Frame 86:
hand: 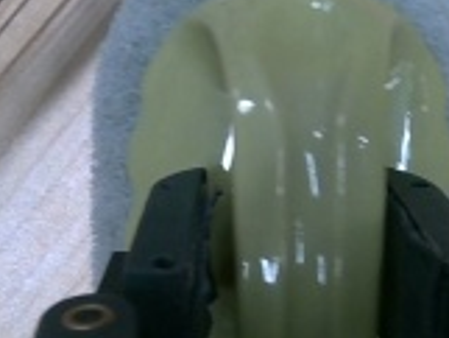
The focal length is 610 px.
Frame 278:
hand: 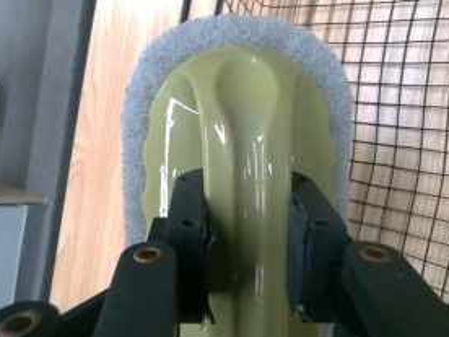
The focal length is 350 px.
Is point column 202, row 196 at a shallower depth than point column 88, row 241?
yep
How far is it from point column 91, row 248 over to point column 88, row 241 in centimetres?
0.8 cm
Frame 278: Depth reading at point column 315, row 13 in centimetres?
25.8 cm
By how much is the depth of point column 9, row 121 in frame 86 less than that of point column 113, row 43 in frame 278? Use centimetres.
21.7 cm
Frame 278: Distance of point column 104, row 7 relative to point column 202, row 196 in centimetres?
35.3 cm
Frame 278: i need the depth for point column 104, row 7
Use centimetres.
36.8 cm
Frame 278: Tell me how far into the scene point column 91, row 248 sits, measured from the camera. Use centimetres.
35.5 cm
